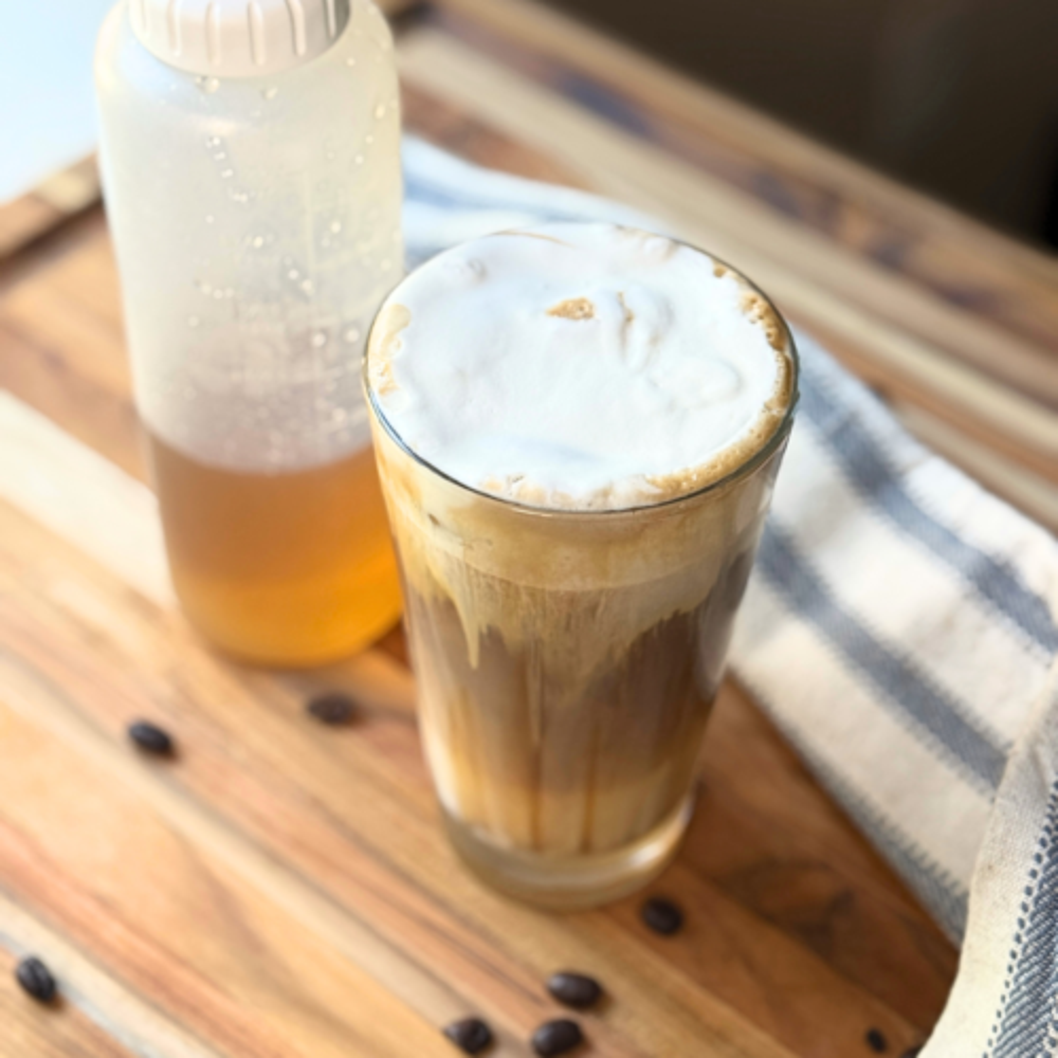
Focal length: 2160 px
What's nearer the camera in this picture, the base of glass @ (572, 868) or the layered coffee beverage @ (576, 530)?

the layered coffee beverage

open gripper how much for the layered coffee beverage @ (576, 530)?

76 mm

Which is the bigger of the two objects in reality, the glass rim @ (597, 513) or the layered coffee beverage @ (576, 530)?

the layered coffee beverage

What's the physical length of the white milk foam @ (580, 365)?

86 mm

